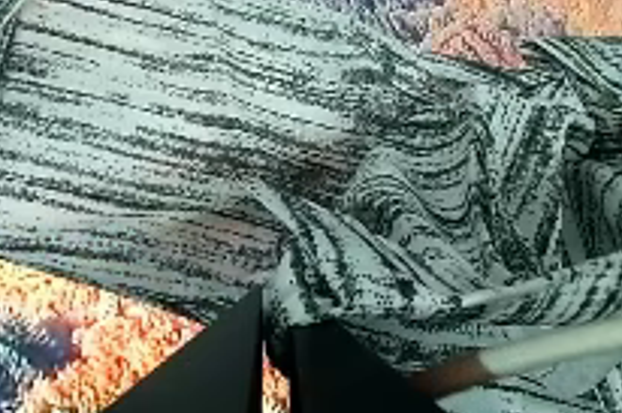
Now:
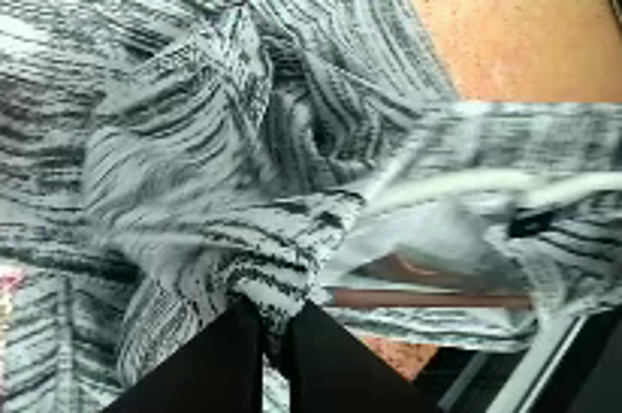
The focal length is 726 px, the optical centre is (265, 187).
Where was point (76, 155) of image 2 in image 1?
hidden
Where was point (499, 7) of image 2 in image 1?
out of view
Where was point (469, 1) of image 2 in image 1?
out of view
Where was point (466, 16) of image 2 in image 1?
out of view
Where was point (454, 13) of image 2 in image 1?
out of view
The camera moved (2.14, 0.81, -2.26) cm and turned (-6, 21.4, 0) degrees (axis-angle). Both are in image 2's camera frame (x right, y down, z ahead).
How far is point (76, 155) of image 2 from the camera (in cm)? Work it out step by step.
Match in image 1: hidden, so can't triangulate
Depth by eye ≈ 40.5 cm
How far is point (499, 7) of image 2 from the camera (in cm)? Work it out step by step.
Match in image 1: out of view, so can't triangulate
Depth by eye ≈ 69.8 cm
